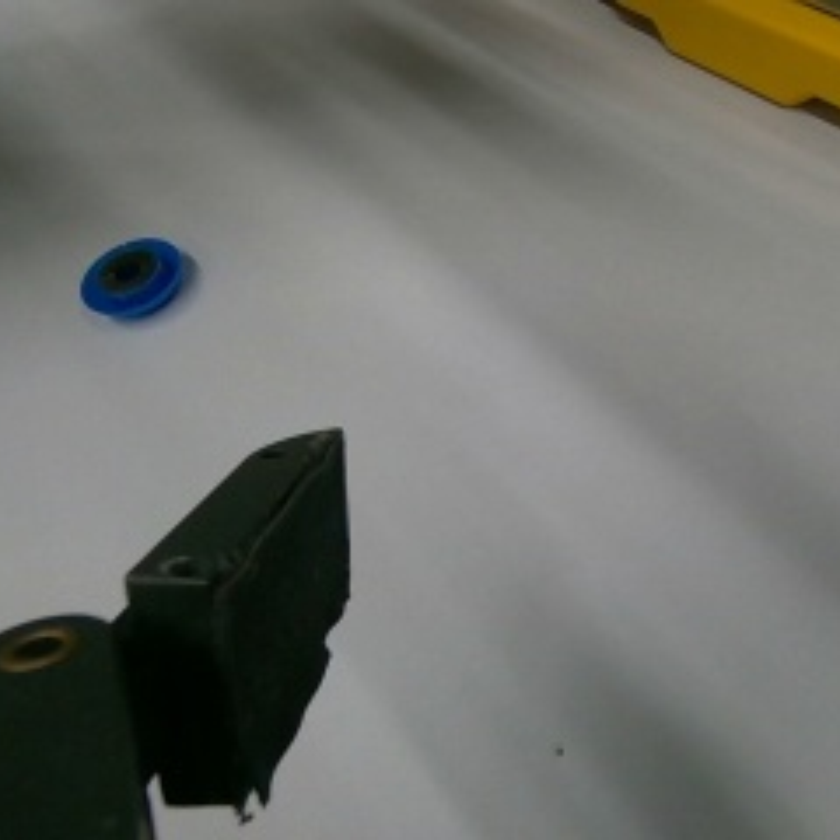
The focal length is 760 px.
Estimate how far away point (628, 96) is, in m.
0.250
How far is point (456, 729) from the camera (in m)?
0.151
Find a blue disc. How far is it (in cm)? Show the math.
Position in the image: (131, 278)
Endpoints: (85, 278), (180, 278)
Apparent size = 180 - 85 = 95 px
Actual size: about 2.8 cm
Depth = focal length * actual size / apparent size = 760 * 2.8 / 95 = 22.4 cm
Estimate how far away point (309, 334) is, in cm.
21.0
